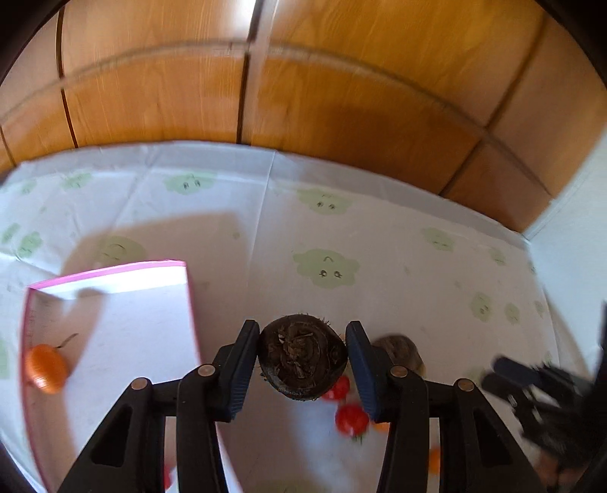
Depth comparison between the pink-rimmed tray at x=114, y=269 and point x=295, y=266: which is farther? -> Point x=295, y=266.
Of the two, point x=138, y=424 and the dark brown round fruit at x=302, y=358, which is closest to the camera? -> Point x=138, y=424.
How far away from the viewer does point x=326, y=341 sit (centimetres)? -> 11.1 cm.
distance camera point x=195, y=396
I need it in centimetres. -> 6.1 cm.
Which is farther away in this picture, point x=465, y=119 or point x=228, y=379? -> Point x=465, y=119.
